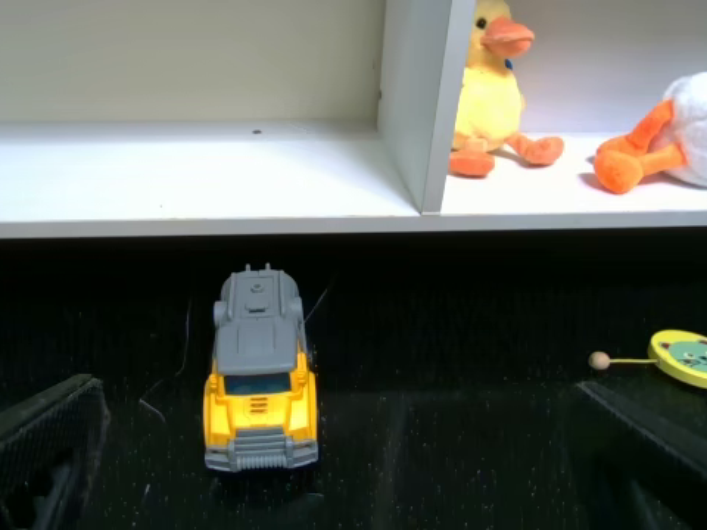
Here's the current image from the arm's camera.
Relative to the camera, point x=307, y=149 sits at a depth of 15.4 inches.
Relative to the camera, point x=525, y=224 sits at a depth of 12.4 inches.
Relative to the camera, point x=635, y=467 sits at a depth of 3.2 inches.
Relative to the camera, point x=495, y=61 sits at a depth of 14.0 inches.
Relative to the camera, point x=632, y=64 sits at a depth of 17.3 inches.
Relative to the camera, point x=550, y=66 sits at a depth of 17.0 inches.
